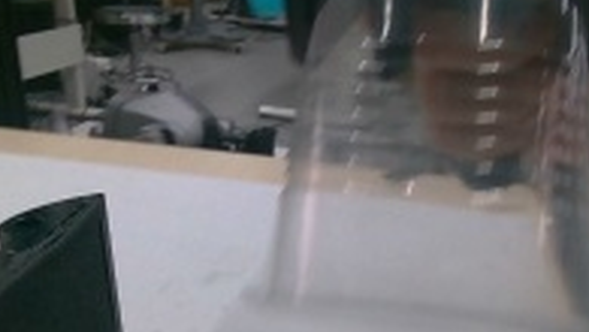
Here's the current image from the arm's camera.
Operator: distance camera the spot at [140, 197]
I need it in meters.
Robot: 0.528 meters from the camera.
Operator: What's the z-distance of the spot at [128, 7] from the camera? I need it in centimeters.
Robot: The depth is 294.6 centimeters.
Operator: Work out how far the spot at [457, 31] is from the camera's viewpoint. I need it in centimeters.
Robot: That's 11.7 centimeters.
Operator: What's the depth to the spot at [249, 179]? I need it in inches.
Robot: It's roughly 22.9 inches from the lens.
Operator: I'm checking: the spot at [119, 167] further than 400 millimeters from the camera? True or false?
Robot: true
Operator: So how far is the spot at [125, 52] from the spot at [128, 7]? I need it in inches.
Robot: About 15.0 inches.
